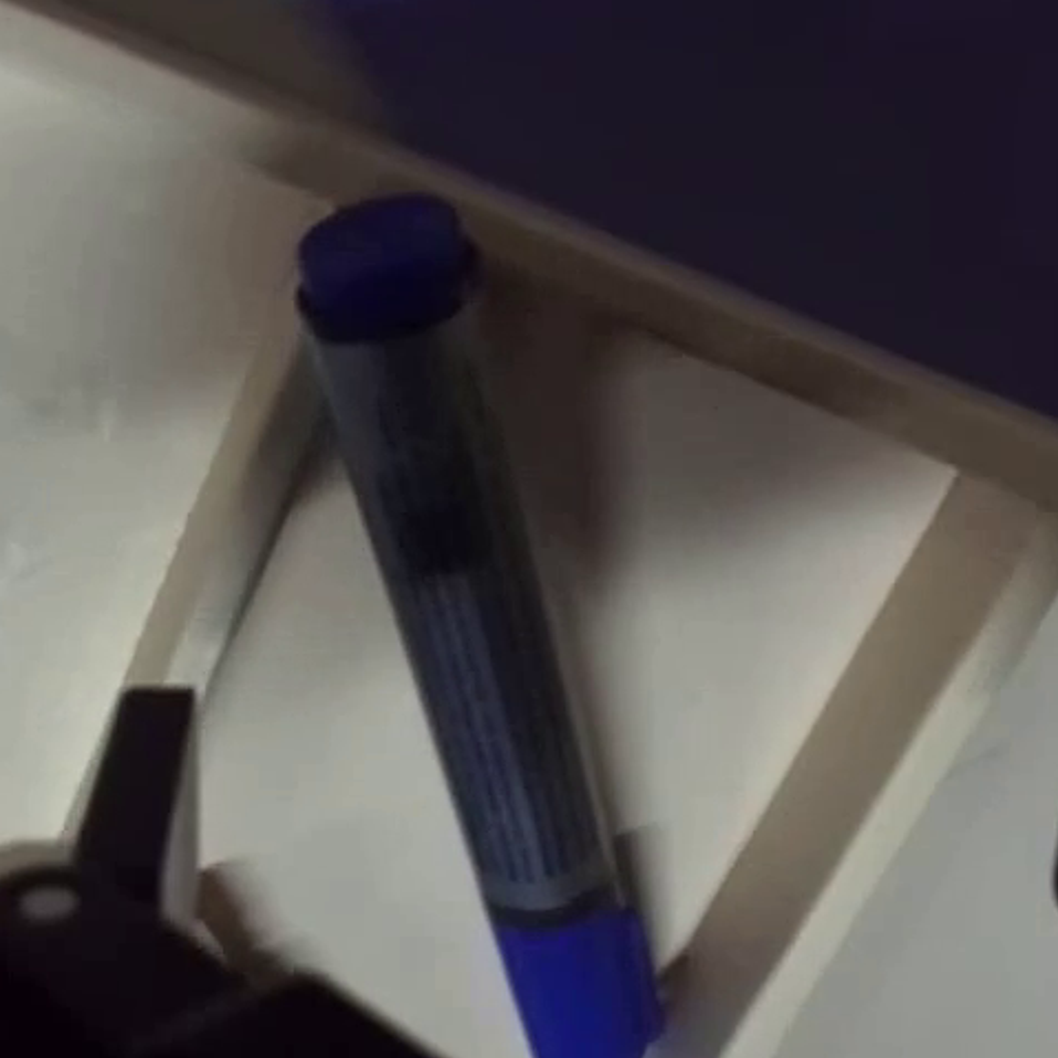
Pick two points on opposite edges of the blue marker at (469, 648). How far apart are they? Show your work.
Physical span ≈ 1.7 cm
Edges: (410, 663), (553, 628)
Span in pixels = √((553 − 410)² + (663 − 628)²) = 147 px
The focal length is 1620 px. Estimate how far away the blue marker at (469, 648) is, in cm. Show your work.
Distance = focal length × physical span ÷ span in pixels = 1620 × 1.7 ÷ 147 = 18.7 cm
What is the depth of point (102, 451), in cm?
20.6
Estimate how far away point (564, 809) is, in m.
0.197
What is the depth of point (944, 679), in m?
0.196
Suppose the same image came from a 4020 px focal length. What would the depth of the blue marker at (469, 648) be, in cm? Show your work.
Distance = focal length × physical span ÷ span in pixels = 4020 × 1.7 ÷ 147 = 46.5 cm
